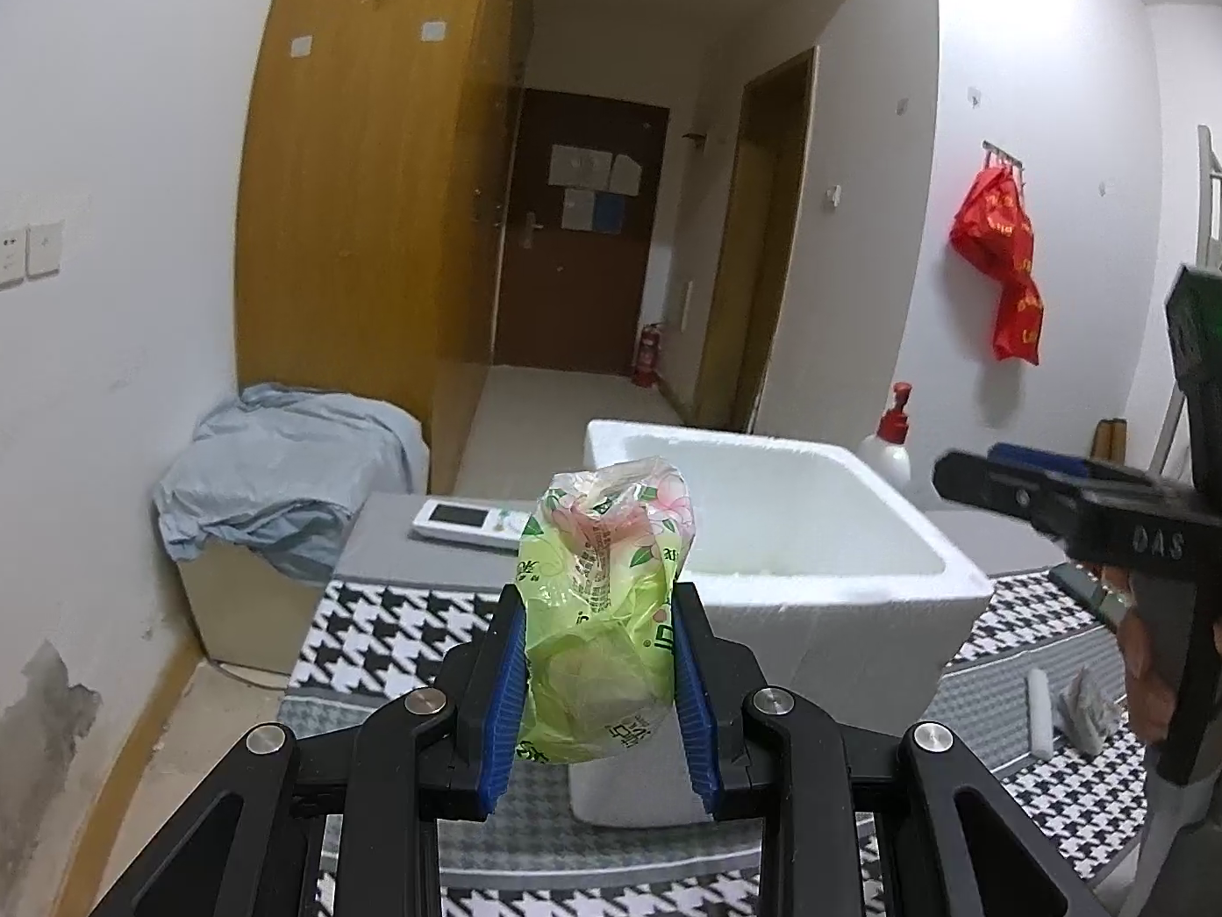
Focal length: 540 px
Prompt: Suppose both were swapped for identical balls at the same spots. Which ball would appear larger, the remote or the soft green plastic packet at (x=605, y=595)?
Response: the soft green plastic packet

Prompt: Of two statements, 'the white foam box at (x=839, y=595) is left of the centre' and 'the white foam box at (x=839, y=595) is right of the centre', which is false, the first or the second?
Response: the first

